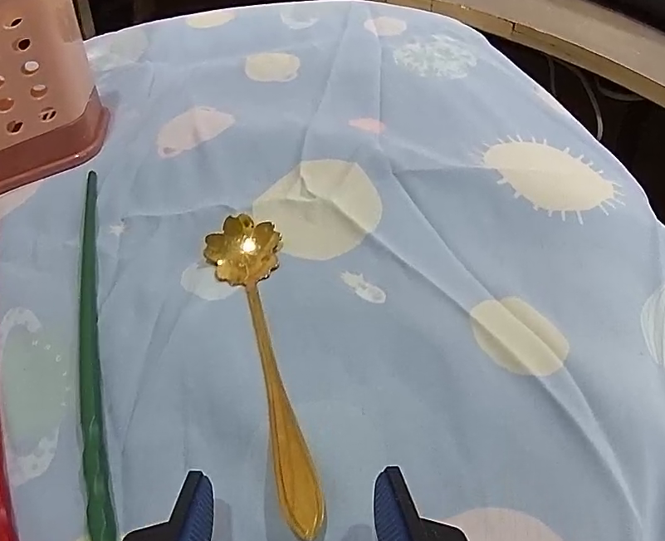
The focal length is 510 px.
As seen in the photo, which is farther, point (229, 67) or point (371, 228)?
point (229, 67)

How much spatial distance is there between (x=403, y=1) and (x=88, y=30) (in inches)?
20.66

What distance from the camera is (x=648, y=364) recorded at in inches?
6.08

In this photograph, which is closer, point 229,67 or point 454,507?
point 454,507

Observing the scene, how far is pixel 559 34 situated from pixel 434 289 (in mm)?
303

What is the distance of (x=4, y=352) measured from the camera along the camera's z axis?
0.536 ft

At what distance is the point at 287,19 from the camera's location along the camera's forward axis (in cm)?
34.2

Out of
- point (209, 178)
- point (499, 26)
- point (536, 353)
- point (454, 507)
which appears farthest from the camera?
point (499, 26)

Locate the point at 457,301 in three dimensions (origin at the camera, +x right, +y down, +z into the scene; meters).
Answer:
(0.042, 0.010, 0.171)

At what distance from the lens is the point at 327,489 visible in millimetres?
129

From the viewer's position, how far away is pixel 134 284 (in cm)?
18.3

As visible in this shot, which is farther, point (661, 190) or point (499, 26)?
point (661, 190)

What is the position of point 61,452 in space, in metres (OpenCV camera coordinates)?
(-0.085, 0.054, 0.137)

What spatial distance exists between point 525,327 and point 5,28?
25.6cm

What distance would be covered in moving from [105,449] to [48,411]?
2.8cm

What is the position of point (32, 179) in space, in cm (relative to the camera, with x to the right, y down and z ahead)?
(-15.7, -5.4, 23.9)

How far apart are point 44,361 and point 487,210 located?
0.179m

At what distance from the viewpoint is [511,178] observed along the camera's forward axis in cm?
21.9

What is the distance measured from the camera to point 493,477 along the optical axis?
5.10 inches

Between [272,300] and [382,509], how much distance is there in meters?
0.087

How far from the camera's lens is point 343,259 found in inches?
7.30

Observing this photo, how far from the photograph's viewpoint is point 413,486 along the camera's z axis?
130 millimetres

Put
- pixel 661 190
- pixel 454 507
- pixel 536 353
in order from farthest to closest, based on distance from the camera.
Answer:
pixel 661 190
pixel 536 353
pixel 454 507
